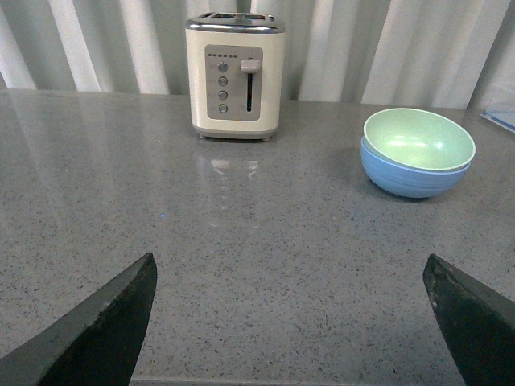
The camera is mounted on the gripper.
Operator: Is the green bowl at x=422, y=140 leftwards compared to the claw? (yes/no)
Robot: No.
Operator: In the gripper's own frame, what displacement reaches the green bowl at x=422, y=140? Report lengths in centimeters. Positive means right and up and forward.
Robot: 22.8, -8.7, 35.7
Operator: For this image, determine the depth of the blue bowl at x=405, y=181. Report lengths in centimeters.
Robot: 38.1
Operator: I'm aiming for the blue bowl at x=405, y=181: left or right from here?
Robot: right
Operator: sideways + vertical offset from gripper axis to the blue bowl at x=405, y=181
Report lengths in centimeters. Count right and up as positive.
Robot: 16.8, -10.4
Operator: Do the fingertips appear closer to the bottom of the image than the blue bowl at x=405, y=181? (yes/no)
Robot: Yes.
